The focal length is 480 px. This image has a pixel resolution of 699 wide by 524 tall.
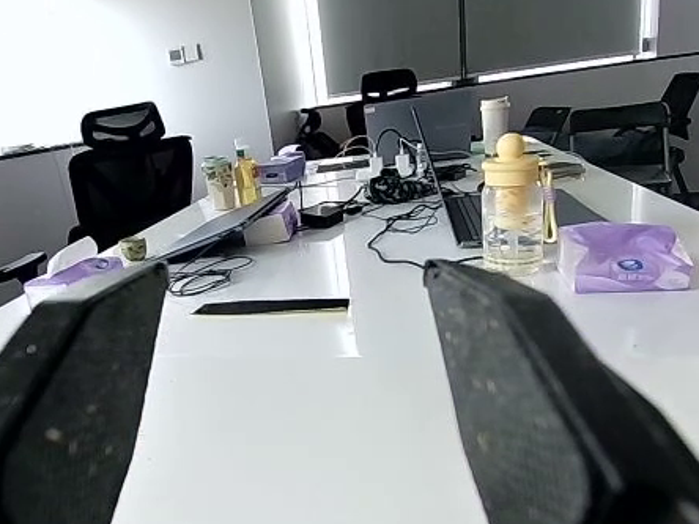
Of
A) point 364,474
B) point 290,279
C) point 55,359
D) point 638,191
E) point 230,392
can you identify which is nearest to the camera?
point 55,359

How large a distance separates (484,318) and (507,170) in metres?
0.598

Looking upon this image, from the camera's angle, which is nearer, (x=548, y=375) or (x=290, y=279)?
(x=548, y=375)

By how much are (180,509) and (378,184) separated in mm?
877

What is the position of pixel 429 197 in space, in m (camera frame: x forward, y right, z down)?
(1.159, 0.188, -0.155)

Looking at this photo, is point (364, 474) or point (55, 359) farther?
point (364, 474)

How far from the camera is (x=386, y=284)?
69.5 centimetres

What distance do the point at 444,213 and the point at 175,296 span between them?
56.5 cm

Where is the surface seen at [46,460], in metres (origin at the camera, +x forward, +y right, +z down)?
(0.059, -0.039, 0.026)

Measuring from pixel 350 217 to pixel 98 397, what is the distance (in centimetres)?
101.0

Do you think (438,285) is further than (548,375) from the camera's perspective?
Yes

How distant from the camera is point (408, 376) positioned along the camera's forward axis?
1.543 ft

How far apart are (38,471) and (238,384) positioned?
0.440 m

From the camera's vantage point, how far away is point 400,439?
0.388m

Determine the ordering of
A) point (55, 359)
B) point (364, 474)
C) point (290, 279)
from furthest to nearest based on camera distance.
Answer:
1. point (290, 279)
2. point (364, 474)
3. point (55, 359)

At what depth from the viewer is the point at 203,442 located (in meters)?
0.403

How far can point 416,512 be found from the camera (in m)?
0.323

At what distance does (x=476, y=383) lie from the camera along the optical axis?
8.2 cm

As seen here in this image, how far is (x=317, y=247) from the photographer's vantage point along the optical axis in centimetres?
88.6

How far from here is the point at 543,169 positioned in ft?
2.081

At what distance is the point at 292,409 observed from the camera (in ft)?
1.432

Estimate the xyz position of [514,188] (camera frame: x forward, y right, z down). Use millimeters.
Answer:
(640, 212, -97)

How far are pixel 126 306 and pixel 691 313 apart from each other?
1.963 feet
